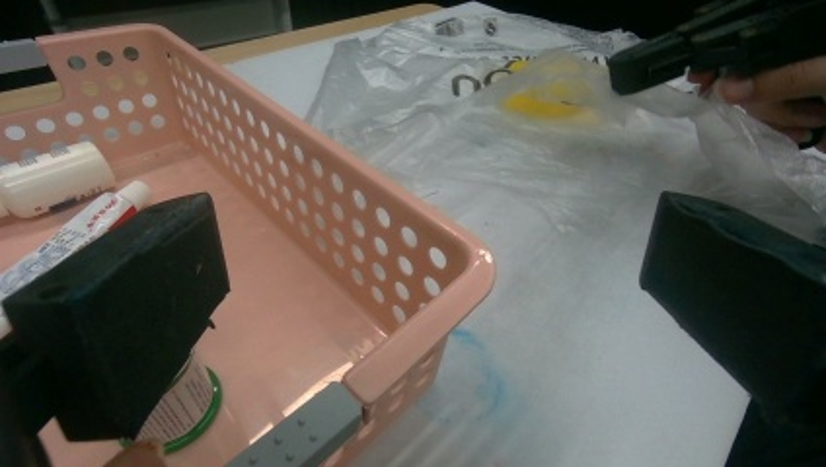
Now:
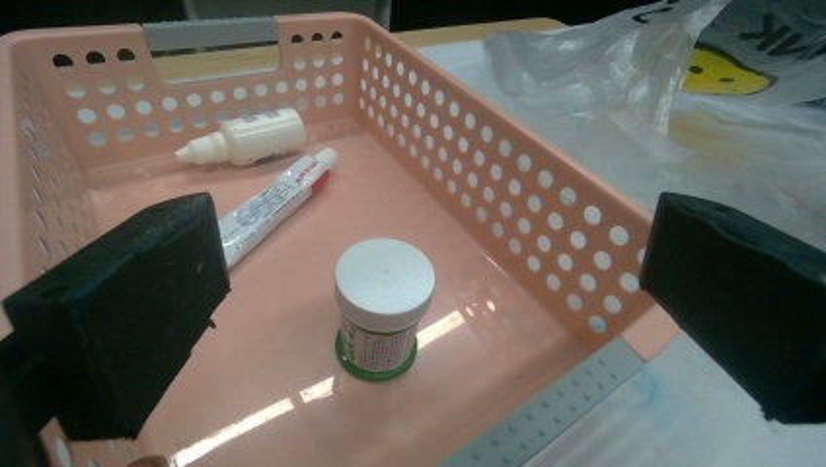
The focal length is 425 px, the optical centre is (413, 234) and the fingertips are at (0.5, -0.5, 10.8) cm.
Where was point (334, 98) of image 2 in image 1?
[152, 122]
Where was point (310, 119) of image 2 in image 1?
[126, 150]
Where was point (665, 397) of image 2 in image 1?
[510, 400]
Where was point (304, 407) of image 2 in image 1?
out of view
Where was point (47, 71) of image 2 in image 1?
out of view
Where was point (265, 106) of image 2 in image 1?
[59, 142]
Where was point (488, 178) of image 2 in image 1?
[314, 203]
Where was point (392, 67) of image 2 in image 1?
[203, 85]
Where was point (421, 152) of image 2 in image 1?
[254, 178]
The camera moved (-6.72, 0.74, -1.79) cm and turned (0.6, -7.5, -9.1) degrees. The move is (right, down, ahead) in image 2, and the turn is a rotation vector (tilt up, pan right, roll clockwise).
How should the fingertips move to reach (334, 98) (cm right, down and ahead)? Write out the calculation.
Match in image 1: (152, 122)
Lens distortion: small
Corrected for the turn = (152, 122) rotated by (-0.6, 7.5, 9.1) degrees = (242, 101)
Shift in x = 242 - 334 = -92 px
Pixels from centre = 242 - 413 = -171 px
Depth = (focal length * move right - pixels from centre * move ahead) / shift = (425 * (-6.72) - (-171) * (-1.79)) / (-92) = (-2856 - 306.09) / (-92) = -3162.09 / (-92) = 34.4 cm
Right of the camera = (x - centre x) * depth / focal length = (334 - 413) * 34.4 / 425 = -6.4 cm
Down from the camera = (y - centre y) * depth / focal length = (98 - 234) * 34.4 / 425 = -11.0 cm
From the fingertips = (right, down, depth) - fingertips = (-6.4, -11.0, 34.4) - (0.5, -0.5, 10.8) = (-6.9, -10.5, 23.6) cm
Between the fingers? no
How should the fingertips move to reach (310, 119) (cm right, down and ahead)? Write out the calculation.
Match in image 1: (126, 150)
Lens distortion: small
Corrected for the turn = (126, 150) rotated by (-0.6, 7.5, 9.1) degrees = (216, 124)
Shift in x = 216 - 310 = -94 px
Pixels from centre = 216 - 413 = -197 px
Depth = (focal length * move right - pixels from centre * move ahead) / shift = (425 * (-6.72) - (-197) * (-1.79)) / (-94) = (-2856 - 352.63) / (-94) = -3208.63 / (-94) = 34.1 cm
Right of the camera = (x - centre x) * depth / focal length = (310 - 413) * 34.1 / 425 = -8.3 cm
Down from the camera = (y - centre y) * depth / focal length = (119 - 234) * 34.1 / 425 = -9.2 cm
From the fingertips = (right, down, depth) - fingertips = (-8.3, -9.2, 34.1) - (0.5, -0.5, 10.8) = (-8.8, -8.7, 23.3) cm
Between the fingers? no
